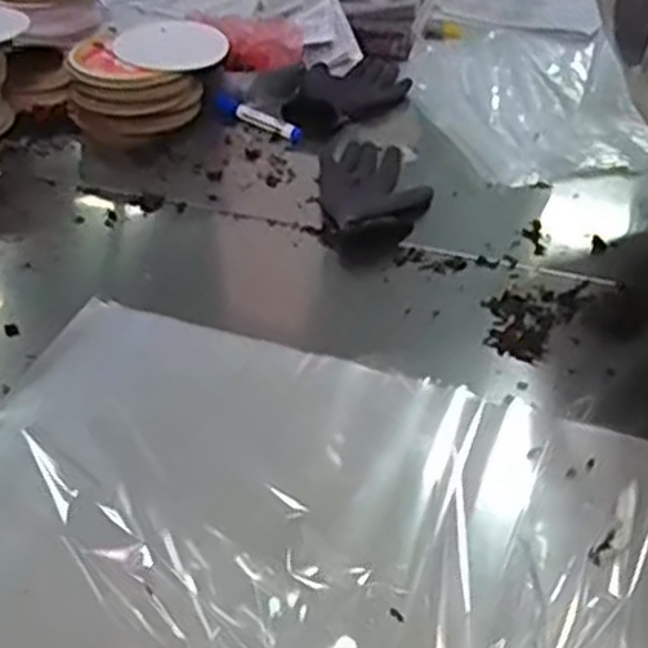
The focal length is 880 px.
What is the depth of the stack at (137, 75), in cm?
107.1
